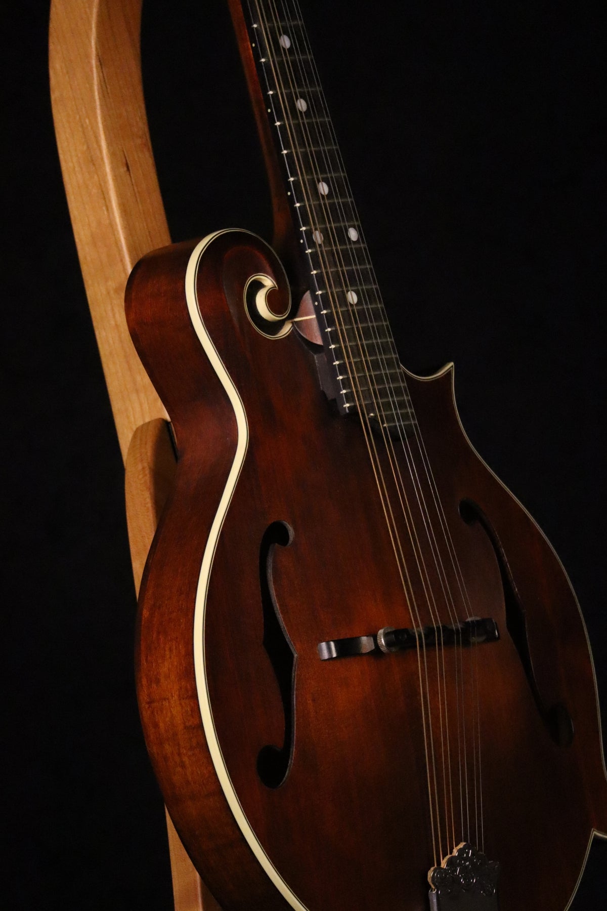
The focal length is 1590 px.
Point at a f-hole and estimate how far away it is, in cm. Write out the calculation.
Pixel: (278, 659)
Opposite edges: (273, 522), (278, 786)
Size in pixels = √((278 − 273)² + (786 − 522)²) = 264 px
True size ≈ 11.4 cm
Distance = focal length × true size ÷ size in pixels = 1590 × 11.4 ÷ 264 = 68.7 cm
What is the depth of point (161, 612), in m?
0.67
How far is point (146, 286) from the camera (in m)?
0.74
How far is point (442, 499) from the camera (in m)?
0.80
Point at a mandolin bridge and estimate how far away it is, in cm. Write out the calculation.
Pixel: (412, 638)
Opposite edges: (318, 650), (497, 628)
Size in pixels = √((497 − 318)² + (650 − 628)²) = 180 px
True size ≈ 8.2 cm
Distance = focal length × true size ÷ size in pixels = 1590 × 8.2 ÷ 180 = 72.4 cm
